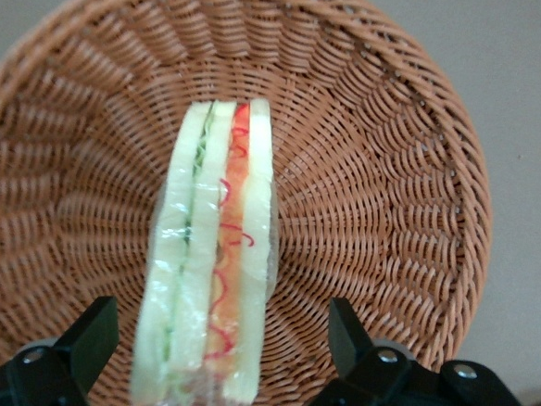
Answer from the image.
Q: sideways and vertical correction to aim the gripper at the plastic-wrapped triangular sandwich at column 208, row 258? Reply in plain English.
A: Correction is 0.5 centimeters to the left and 2.8 centimeters up.
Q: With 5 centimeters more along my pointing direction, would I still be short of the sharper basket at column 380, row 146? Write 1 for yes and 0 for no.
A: 1
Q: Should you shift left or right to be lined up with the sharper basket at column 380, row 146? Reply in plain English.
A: Easy: right.
